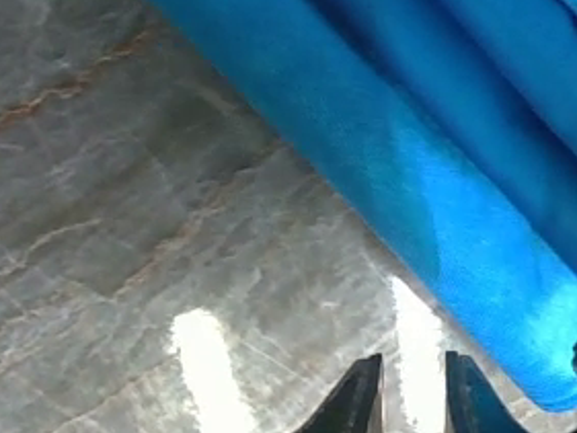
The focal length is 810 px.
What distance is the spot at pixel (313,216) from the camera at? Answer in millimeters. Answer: Estimated at 154 mm.
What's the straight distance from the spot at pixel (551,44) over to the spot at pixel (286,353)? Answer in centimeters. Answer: I'd say 8.0 cm.
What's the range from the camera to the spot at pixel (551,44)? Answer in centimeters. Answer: The spot at pixel (551,44) sits about 13.6 cm away.
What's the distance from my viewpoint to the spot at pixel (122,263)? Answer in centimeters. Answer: 13.8 cm.
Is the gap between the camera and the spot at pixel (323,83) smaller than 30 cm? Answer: yes
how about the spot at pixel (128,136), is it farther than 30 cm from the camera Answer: no
